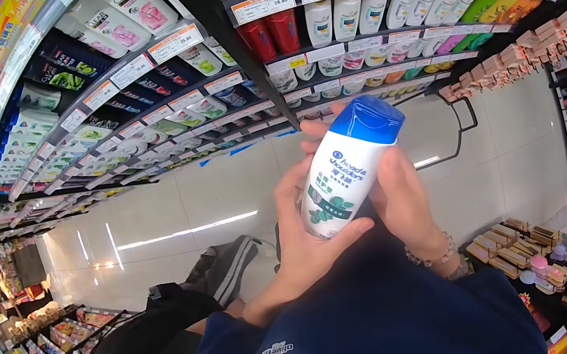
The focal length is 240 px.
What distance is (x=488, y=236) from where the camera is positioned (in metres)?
1.15

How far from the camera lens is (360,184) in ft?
0.63

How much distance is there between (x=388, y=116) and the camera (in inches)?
6.38

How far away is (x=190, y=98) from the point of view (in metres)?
0.57

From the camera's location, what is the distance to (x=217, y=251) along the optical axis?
166.2cm

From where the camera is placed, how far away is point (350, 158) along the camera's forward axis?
0.18m

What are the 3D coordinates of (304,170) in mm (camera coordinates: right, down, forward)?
(20, -7, 233)

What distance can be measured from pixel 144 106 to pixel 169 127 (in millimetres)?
247

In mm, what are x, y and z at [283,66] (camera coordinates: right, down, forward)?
(-5, -268, 551)

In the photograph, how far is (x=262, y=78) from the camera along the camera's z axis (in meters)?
0.57

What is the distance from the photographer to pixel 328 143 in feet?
0.65

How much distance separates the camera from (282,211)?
0.24 metres

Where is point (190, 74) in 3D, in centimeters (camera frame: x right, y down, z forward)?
(-22.4, -23.4, 50.1)

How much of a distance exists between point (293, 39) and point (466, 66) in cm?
90.2

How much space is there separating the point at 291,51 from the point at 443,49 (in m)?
0.59

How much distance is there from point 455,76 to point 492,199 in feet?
3.50
